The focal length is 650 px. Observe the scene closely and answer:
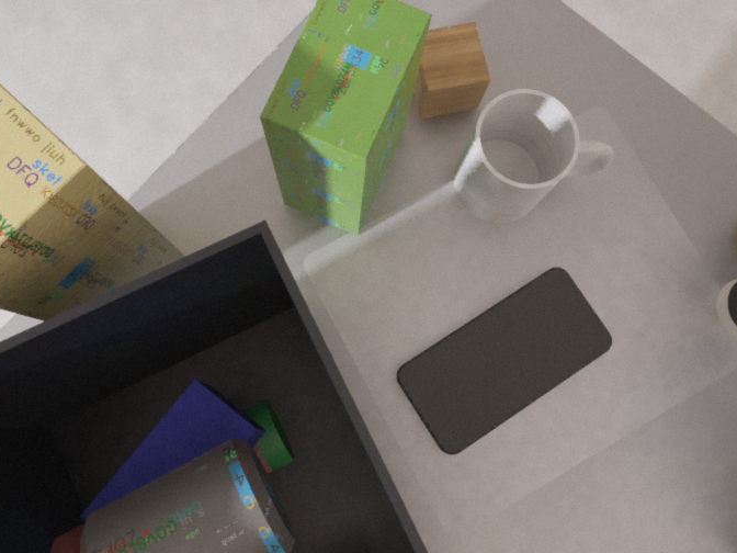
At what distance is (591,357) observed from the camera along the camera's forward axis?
484 mm

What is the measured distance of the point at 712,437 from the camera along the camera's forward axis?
19.12 inches

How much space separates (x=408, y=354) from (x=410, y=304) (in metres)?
0.038

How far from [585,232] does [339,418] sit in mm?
240

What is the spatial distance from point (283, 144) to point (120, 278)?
0.126 meters

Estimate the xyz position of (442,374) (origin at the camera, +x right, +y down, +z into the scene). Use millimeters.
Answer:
(55, 72, 477)

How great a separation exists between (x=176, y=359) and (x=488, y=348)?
8.88 inches

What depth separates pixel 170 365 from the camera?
1.550 ft

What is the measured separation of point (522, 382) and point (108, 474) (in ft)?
0.996

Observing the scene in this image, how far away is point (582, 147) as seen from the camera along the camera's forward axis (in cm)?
44.5

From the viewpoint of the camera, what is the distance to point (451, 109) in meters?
0.517

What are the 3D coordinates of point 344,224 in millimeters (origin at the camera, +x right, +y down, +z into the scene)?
(-17, -39, 486)

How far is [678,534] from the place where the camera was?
0.471 meters

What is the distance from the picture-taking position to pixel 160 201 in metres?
0.501

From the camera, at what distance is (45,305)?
1.111 feet

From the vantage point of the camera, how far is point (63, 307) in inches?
14.05

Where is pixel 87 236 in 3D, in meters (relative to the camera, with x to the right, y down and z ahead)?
(-0.138, -0.020, 0.321)

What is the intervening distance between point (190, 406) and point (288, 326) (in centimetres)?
11.6
